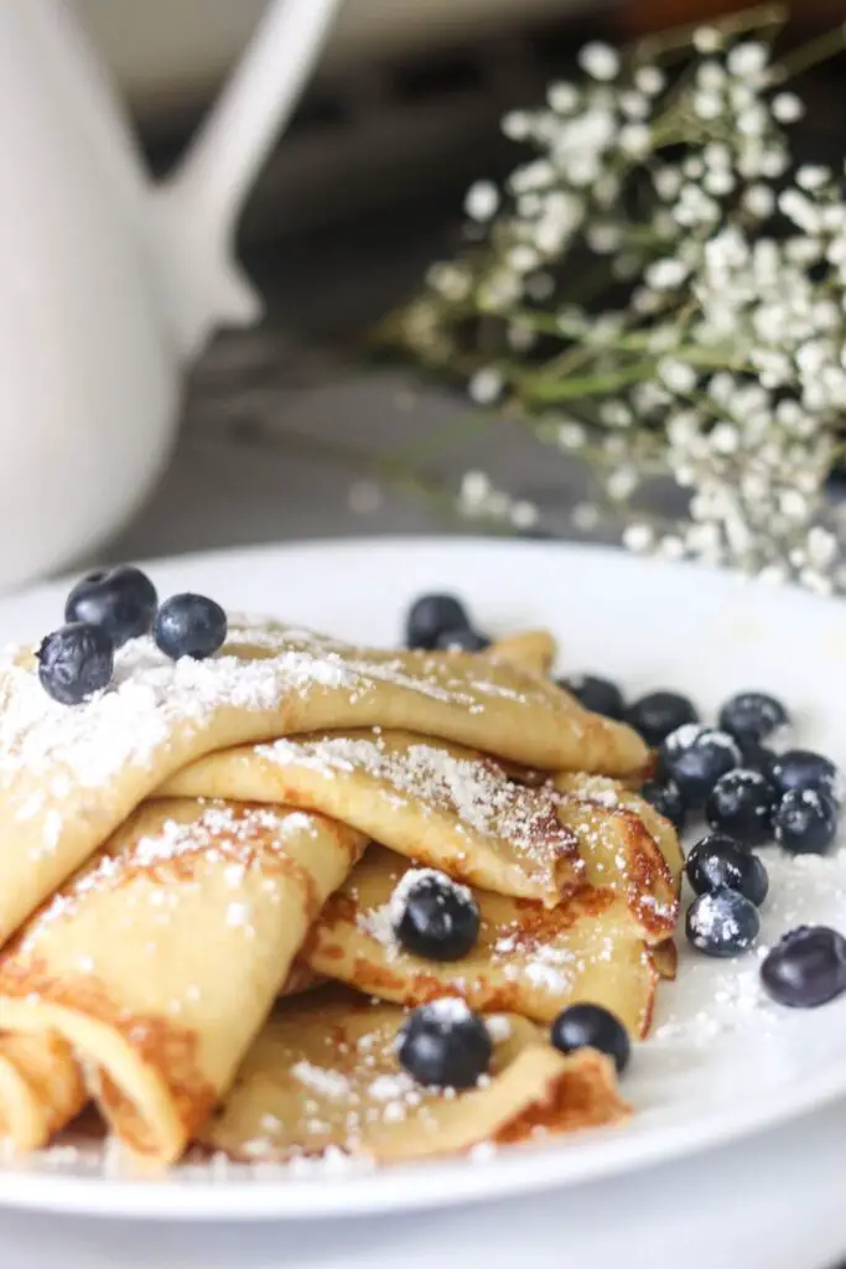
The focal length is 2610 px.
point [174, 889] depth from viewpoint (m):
0.423
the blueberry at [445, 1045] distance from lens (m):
0.409
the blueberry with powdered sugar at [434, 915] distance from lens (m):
0.431
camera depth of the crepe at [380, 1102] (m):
0.409
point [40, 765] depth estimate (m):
0.444
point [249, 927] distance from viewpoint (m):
0.418
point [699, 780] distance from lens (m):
0.510
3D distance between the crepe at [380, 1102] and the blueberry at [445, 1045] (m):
0.013
